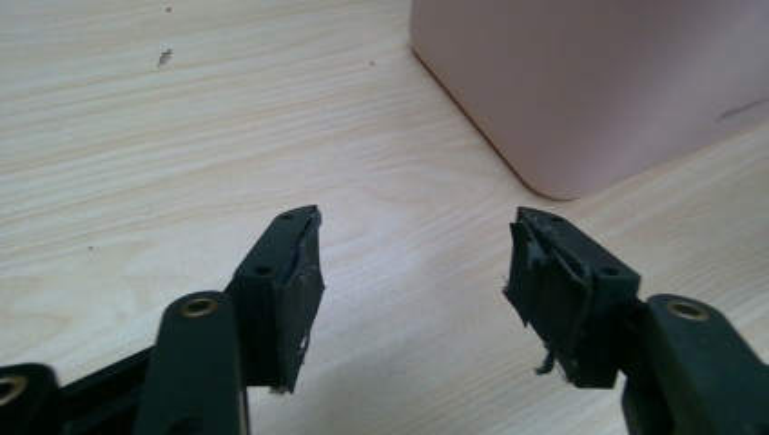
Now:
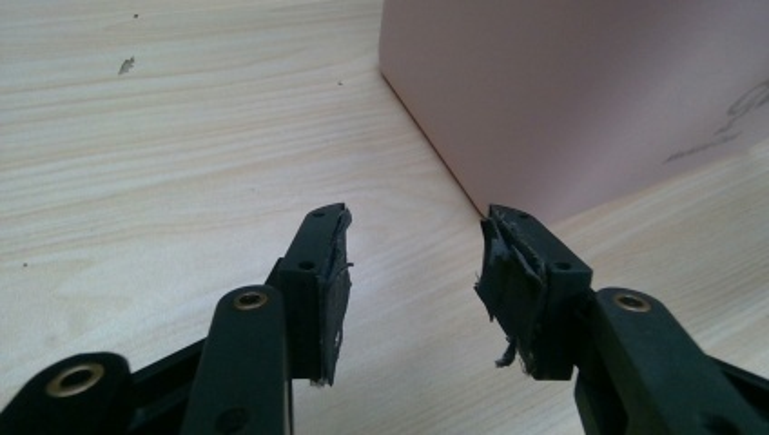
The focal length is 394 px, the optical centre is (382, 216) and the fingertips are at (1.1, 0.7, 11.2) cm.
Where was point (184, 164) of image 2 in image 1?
[228, 147]
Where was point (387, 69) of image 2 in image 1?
[418, 48]
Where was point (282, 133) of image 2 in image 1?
[320, 114]
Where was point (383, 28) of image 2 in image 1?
[412, 13]
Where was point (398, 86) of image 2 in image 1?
[430, 63]
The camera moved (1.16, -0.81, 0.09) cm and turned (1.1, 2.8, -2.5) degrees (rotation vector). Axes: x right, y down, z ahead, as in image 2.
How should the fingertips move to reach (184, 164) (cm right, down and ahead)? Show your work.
Match in image 1: (228, 147)
Lens distortion: small
Without the rotation = (228, 147) rotated by (-1.1, -2.8, 2.5) degrees = (209, 146)
Shift in x = 209 - 184 = 25 px
Pixels from centre = 209 - 382 = -173 px
Depth = (focal length * move right - pixels from centre * move ahead) / shift = (394 * 1.16 - (-173) * 0.09) / 25 = (457.04 - (-15.57)) / 25 = 472.61 / 25 = 18.9 cm
Right of the camera = (x - centre x) * depth / focal length = (184 - 382) * 18.9 / 394 = -9.5 cm
Down from the camera = (y - centre y) * depth / focal length = (164 - 216) * 18.9 / 394 = -2.5 cm
From the fingertips = (right, down, depth) - fingertips = (-9.5, -2.5, 18.9) - (1.1, 0.7, 11.2) = (-10.6, -3.2, 7.7) cm
Between the fingers? no
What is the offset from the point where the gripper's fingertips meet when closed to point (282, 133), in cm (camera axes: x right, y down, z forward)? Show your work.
Match in image 1: (320, 114)
Lens distortion: small
Without the rotation = (320, 114) rotated by (-1.1, -2.8, 2.5) degrees = (305, 118)
Shift in x = 305 - 282 = 23 px
Pixels from centre = 305 - 382 = -77 px
Depth = (focal length * move right - pixels from centre * move ahead) / shift = (394 * 1.16 - (-77) * 0.09) / 23 = (457.04 - (-6.93)) / 23 = 463.97 / 23 = 20.2 cm
Right of the camera = (x - centre x) * depth / focal length = (282 - 382) * 20.2 / 394 = -5.1 cm
Down from the camera = (y - centre y) * depth / focal length = (133 - 216) * 20.2 / 394 = -4.3 cm
From the fingertips = (right, down, depth) - fingertips = (-5.1, -4.3, 20.2) - (1.1, 0.7, 11.2) = (-6.2, -5.0, 9.0) cm
Between the fingers? no
